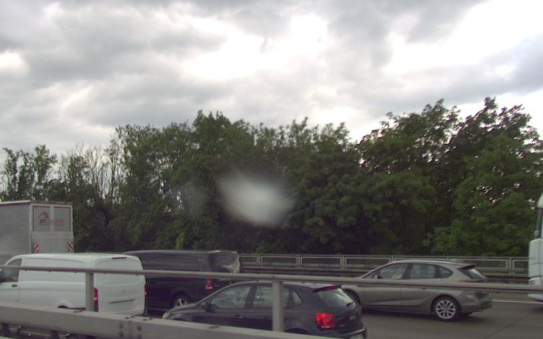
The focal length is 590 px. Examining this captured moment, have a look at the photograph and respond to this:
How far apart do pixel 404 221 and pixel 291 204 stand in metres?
7.24

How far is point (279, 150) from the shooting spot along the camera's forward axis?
40.5m

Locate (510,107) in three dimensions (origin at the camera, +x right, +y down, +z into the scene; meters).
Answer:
(14.31, -3.53, 40.46)

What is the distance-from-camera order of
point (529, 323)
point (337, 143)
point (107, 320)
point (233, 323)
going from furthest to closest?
point (337, 143) → point (529, 323) → point (107, 320) → point (233, 323)

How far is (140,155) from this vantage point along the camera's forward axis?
234 ft

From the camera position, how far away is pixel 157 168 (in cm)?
6489

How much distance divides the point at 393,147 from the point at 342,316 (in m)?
28.5

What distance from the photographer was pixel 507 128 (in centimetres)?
3878

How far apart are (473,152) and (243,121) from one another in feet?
67.7

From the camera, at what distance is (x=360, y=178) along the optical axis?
34.9 metres

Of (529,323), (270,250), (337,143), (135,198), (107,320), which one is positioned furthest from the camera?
(135,198)

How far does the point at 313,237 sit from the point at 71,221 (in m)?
15.5

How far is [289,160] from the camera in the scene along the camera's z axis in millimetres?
42964

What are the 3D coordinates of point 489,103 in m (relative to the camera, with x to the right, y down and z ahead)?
(13.00, -3.76, 40.08)

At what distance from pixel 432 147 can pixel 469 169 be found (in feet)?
8.03

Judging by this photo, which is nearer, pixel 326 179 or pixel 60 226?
pixel 60 226

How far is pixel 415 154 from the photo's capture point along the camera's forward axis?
123 ft

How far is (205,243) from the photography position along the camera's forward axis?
143 ft

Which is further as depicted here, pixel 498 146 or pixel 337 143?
pixel 337 143

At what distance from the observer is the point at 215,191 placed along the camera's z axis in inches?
1619

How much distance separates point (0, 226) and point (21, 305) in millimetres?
14976

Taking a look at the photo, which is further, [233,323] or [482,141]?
[482,141]

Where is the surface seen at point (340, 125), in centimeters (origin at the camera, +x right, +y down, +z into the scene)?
(510, -321, 4776)
